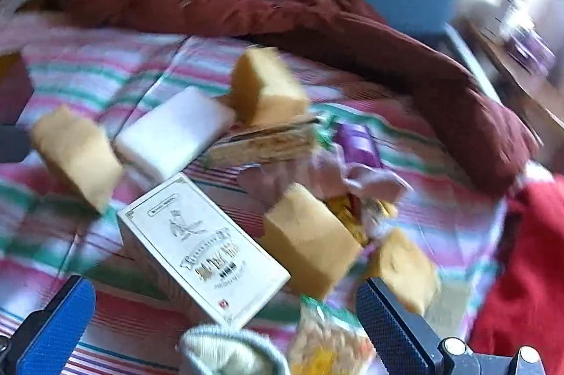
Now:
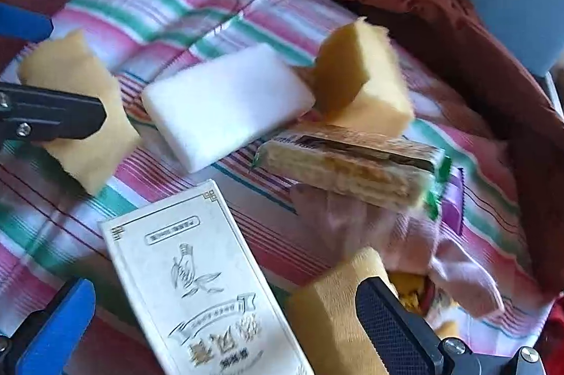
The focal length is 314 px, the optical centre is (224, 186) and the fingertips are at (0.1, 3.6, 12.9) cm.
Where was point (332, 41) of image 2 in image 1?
[236, 69]
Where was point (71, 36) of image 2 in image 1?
[55, 111]
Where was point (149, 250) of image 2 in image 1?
[152, 220]
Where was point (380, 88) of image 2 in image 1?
[276, 88]
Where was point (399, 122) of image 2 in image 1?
[299, 107]
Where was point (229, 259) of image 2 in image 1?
[204, 212]
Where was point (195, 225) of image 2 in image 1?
[176, 198]
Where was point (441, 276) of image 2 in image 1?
[356, 187]
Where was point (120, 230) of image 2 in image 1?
[131, 213]
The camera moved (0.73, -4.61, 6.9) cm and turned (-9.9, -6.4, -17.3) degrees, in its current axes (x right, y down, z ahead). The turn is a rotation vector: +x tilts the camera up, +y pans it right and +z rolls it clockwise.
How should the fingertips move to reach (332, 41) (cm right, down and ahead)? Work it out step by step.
In image 1: (236, 69)
Lens distortion: too large to triangulate
Estimated depth ~ 19.6 cm
Right of the camera ~ 7.7 cm
Down from the camera ~ -10.3 cm
From the fingertips = (right, down, depth) - fingertips = (7.7, -10.3, 19.6) - (0.1, 3.6, 12.9) = (7.6, -13.9, 6.7) cm
Would closing now pinch that exact spot? no
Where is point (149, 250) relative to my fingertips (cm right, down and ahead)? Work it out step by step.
In image 1: (152, 220)
Lens distortion: small
With the camera's turn undone = (152, 220) rotated by (9.9, 6.4, 17.3) degrees = (189, 149)
Disparity in y = 149 - 250 = -101 px
Pixels from centre = 149 - 186 = -37 px
Depth = (focal length * move down - pixels from centre * move ahead) / disparity = (314 * (-4.61) - (-37) * 6.9) / (-101) = (-1447.54 - (-255.3)) / (-101) = -1192.24 / (-101) = 11.8 cm
Right of the camera ~ -3.0 cm
Down from the camera ~ 2.5 cm
From the fingertips = (right, down, depth) - fingertips = (-3.0, 2.5, 11.8) - (0.1, 3.6, 12.9) = (-3.1, -1.1, -1.1) cm
Would closing now pinch that exact spot? maybe
